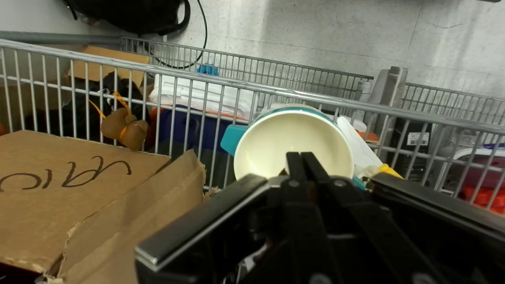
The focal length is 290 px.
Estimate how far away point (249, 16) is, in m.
1.021
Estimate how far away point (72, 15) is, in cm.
82.8
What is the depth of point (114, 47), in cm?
97.3
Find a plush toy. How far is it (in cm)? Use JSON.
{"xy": [125, 129], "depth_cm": 36.8}
